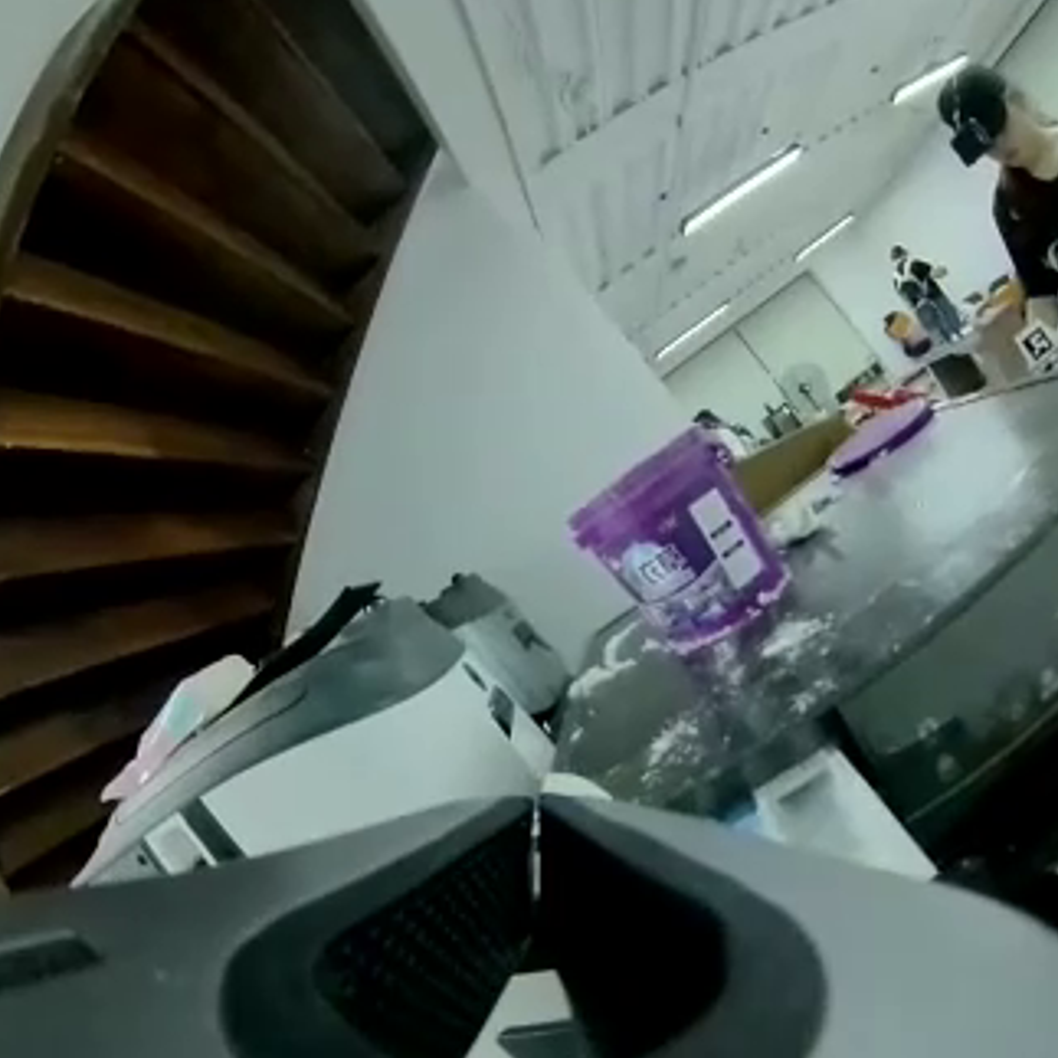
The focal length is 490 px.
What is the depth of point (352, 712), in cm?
49.2
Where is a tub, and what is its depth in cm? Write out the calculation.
Location: (689, 542)
Edge pixels: (629, 593), (747, 504)
Size in pixels = √((747 − 629)² + (593 − 504)²) = 148 px
Real size ≈ 13.1 cm
Depth = focal length × real size / size in pixels = 490 × 13.1 / 148 = 43.4 cm
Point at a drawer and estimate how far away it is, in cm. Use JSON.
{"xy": [846, 794], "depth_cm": 22.7}
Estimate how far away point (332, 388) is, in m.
1.68
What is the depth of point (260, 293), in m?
1.23
